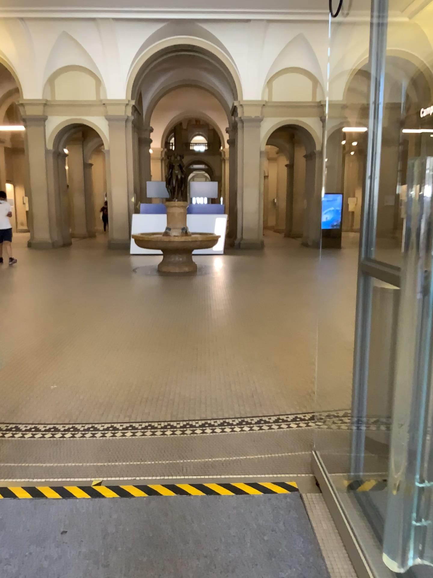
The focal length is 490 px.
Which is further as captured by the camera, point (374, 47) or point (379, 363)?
point (379, 363)

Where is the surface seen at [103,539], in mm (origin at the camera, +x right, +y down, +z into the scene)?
(-488, 1082, 2084)

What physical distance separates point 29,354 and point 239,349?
1.98 meters

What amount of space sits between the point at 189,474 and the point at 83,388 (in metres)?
1.48

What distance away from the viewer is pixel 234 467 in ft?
8.71

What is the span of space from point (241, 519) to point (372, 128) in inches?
73.0

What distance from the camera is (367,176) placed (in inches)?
87.7

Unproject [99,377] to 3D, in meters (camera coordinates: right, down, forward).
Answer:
(-0.97, 0.74, 4.00)

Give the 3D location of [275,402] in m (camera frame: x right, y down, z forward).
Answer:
(0.42, 0.83, 3.53)

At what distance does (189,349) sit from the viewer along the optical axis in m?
4.75

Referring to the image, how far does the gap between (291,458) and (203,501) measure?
0.63m

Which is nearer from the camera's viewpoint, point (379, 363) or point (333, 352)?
point (379, 363)

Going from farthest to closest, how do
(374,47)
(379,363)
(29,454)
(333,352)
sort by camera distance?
(333,352) > (379,363) > (29,454) > (374,47)

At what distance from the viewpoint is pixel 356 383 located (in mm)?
2441

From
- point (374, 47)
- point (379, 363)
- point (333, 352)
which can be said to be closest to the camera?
point (374, 47)

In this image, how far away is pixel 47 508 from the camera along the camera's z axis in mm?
2303

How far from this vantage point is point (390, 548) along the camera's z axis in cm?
161

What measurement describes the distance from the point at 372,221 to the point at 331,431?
4.84 feet

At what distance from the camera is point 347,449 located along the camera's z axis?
2.83 meters

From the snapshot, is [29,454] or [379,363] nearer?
[29,454]

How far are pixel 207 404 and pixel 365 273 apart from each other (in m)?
1.71

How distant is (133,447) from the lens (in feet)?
9.43

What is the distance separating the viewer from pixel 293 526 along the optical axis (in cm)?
216
